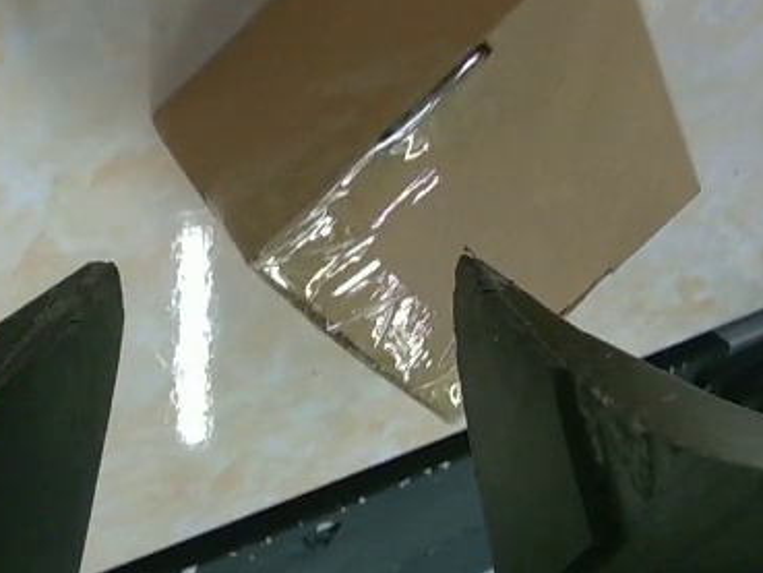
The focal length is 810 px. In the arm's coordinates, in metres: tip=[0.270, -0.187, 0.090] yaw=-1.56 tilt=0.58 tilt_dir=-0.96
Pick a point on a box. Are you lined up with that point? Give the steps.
Box: at (445, 92)
Where the gripper would land: (214, 196)
Gap right in the image ≈ 0.043 m
Gap up in the image ≈ 0.023 m
Image right, in the arm's axes = (cos(yaw), sin(yaw)) = (cos(-1.56), sin(-1.56)) = (0.011, -1.000)
Image up, in the arm's axes = (-sin(yaw), cos(yaw)) = (1.000, 0.011)
Move = gap right * image right + gap up * image up = 0.043 * (0.011, -1.000) + 0.023 * (1.000, 0.011) = (0.023, -0.043) m
New position = tip + move = (0.270, -0.187) + (0.023, -0.043) = (0.293, -0.230) m
Distance to move = sqrt(0.023^2 + (-0.043)^2) = 0.049 m
Lined up (within 0.02 m)? 0.049 >= 0.02, so no
